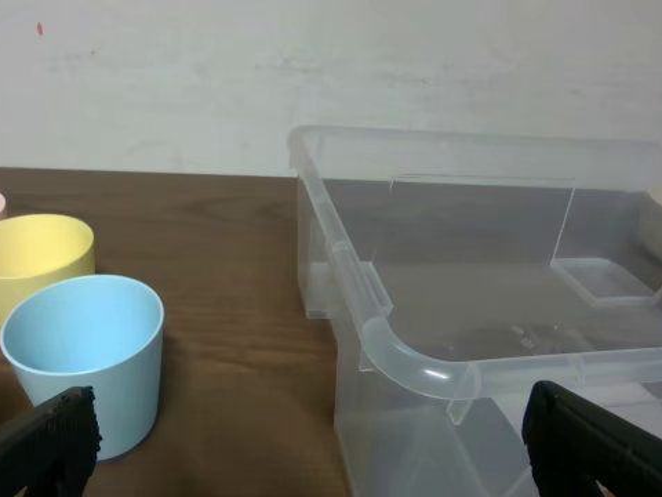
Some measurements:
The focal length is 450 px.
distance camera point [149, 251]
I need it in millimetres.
425

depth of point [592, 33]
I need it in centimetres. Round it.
57

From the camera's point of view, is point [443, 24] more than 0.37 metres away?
Yes

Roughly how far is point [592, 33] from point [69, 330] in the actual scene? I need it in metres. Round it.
0.66

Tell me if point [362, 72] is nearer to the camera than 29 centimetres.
No

